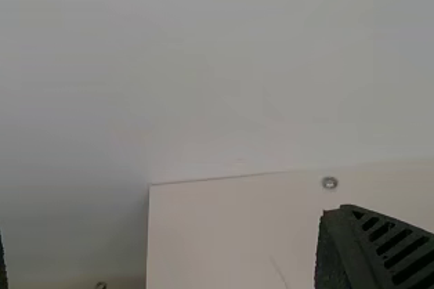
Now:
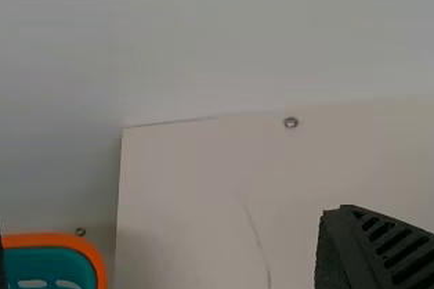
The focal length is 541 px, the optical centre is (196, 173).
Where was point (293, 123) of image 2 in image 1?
[332, 184]
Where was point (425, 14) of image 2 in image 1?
out of view
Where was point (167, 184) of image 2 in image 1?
[198, 251]
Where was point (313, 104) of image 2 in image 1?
[351, 162]
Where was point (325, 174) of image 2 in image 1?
hidden
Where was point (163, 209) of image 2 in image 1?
[195, 279]
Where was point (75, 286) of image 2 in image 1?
out of view
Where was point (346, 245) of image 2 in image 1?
on the gripper
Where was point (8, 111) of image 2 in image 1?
[29, 169]
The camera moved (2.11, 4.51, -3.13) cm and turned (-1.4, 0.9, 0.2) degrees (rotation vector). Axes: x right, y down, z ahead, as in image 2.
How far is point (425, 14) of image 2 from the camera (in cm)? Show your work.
Same point in image 1: out of view, so can't triangulate
Depth ≈ 46.5 cm
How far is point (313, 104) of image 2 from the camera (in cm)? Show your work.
Same point in image 1: (351, 162)
Lens distortion: small
Corrected for the turn = (351, 162) rotated by (1.4, -0.9, -0.2) degrees = (342, 148)
Disparity in y = 148 − 104 = 44 px
Pixels from centre = 148 − 173 = -25 px
Depth = (focal length × move down − pixels from centre × move ahead) ÷ disparity = (541 × 4.51 − (-25) × (-3.13)) ÷ 44 = (2439.91 − 78.25) ÷ 44 = 2361.66 ÷ 44 = 53.7 cm
